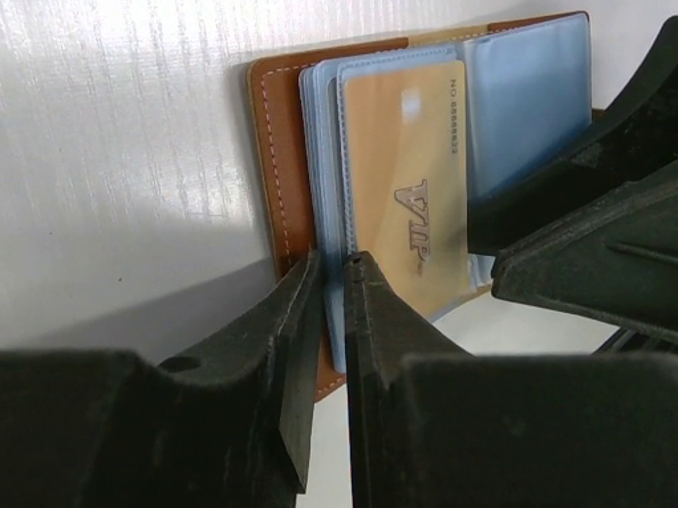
<question>Give the horizontal offset in the image from the fingertips to the tan-gold credit card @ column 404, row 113. Measure in centimetres.</question>
<answer>Right by 2.1cm</answer>
<question>How far should I advance the hand so its fingertips are level with the wallet @ column 275, row 76? Measure in centimetres.</question>
<answer>2.9cm</answer>
<question>is the wallet @ column 275, row 76 more right than the gripper fingers
Write 1 for yes and 0 for no.</question>
<answer>0</answer>
